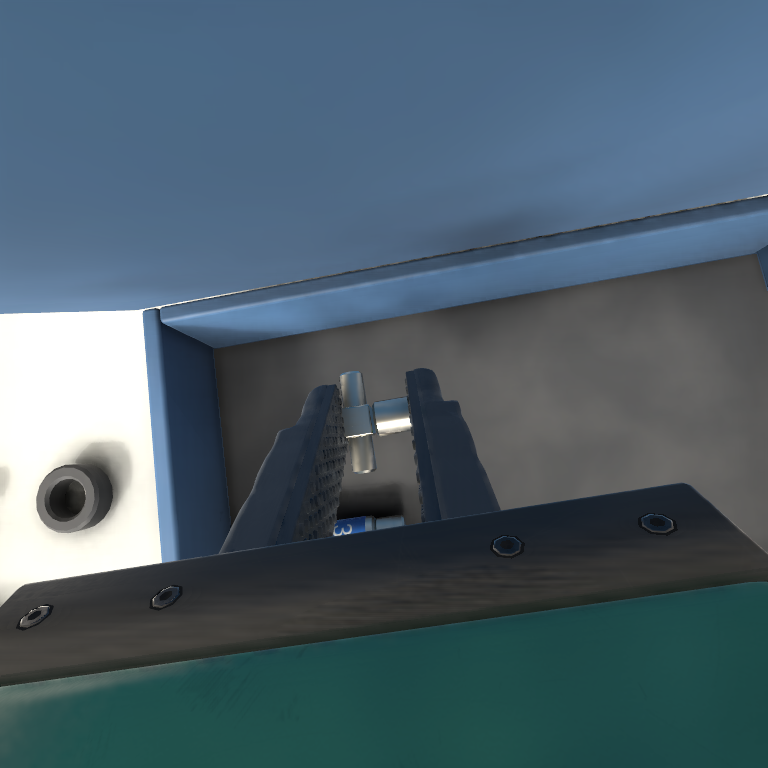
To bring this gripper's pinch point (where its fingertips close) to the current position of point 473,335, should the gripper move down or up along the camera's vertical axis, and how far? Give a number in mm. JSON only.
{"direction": "up", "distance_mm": 33}

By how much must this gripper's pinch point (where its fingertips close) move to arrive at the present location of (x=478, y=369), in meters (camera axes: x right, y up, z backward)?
(0.051, 0.016, -0.053)

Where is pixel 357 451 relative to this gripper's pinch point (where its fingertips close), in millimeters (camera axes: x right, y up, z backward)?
(-7, -18, 6)

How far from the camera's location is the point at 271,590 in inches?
2.61

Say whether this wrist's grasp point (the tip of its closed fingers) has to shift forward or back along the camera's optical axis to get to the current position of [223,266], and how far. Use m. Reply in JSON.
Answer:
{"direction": "back", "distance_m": 0.072}

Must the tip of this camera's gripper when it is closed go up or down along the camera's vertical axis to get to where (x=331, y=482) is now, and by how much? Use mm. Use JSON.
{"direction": "down", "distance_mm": 21}

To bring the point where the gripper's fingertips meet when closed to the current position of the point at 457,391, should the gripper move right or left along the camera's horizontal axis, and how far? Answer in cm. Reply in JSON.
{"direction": "right", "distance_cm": 4.1}

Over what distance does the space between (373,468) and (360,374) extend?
3.7 cm

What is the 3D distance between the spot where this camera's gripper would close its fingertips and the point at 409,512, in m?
0.074

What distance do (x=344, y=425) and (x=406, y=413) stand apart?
0.024 metres

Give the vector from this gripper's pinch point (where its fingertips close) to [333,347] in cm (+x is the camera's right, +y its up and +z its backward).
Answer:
(-2.4, 2.8, -6.1)

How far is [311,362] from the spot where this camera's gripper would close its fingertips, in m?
0.074

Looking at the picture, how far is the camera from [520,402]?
234 millimetres

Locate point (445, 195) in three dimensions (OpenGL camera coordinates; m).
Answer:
(0.010, 0.031, -0.078)

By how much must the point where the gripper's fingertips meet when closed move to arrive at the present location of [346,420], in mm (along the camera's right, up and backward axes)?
(-11, -6, 6)

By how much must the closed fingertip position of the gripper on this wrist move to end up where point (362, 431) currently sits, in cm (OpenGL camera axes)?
(-0.5, -1.0, 0.7)

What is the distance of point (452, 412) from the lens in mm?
136

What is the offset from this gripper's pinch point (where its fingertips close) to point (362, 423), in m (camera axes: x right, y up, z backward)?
(-0.005, -0.007, 0.006)

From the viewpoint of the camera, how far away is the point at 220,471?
23.6 cm

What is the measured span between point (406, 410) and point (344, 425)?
0.025 m
